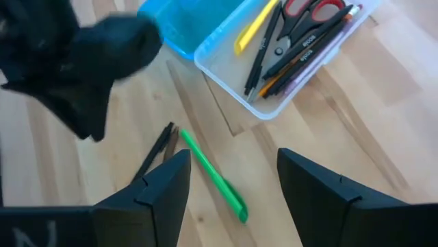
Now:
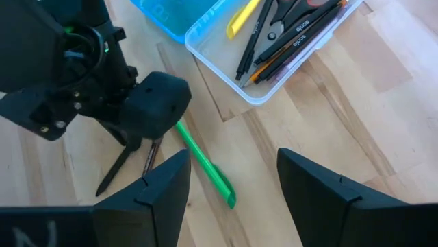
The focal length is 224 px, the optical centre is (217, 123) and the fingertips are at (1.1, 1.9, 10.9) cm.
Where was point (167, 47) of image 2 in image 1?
[177, 65]
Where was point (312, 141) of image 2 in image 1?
[322, 154]
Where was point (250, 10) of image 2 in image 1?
[257, 26]
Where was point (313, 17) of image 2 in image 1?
[319, 32]
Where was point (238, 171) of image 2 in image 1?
[249, 185]
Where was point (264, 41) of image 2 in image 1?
[271, 57]
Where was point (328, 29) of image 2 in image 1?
[335, 44]
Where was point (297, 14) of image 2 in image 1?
[303, 29]
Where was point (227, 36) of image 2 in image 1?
[235, 52]
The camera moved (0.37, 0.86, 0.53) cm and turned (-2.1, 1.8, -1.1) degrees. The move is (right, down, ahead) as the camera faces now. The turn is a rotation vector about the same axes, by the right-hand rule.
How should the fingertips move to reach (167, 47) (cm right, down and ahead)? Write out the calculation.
Same point in image 1: (177, 65)
Lens distortion: small
With the camera's turn undone = (177, 65) rotated by (2.1, -1.8, 1.1) degrees = (170, 55)
Shift in y = 55 − 47 = 8 px, too small to triangulate
Estimated depth ≈ 32.7 cm
Right of the camera = (x − centre x) × depth ÷ focal length = (167 − 217) × 32.7 ÷ 224 = -7.3 cm
Down from the camera = (y − centre y) × depth ÷ focal length = (47 − 123) × 32.7 ÷ 224 = -11.1 cm
Offset = (right, down, depth) − fingertips = (-7.3, -11.1, 32.7) − (1.1, 1.9, 10.9) = (-8.4, -13.0, 21.8) cm
Is that point where the fingertips would close? no
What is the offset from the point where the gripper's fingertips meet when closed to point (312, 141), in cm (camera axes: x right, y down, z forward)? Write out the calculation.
Same point in image 1: (322, 154)
Lens distortion: small
With the camera's turn undone = (322, 154) rotated by (2.1, -1.8, 1.1) degrees = (313, 147)
Shift in y = 147 − 141 = 6 px, too small to triangulate
Estimated depth ≈ 25.6 cm
Right of the camera = (x − centre x) × depth ÷ focal length = (312 − 217) × 25.6 ÷ 224 = 10.9 cm
Down from the camera = (y − centre y) × depth ÷ focal length = (141 − 123) × 25.6 ÷ 224 = 2.1 cm
Offset = (right, down, depth) − fingertips = (10.9, 2.1, 25.6) − (1.1, 1.9, 10.9) = (9.8, 0.2, 14.7) cm
Is that point where the fingertips would close? no
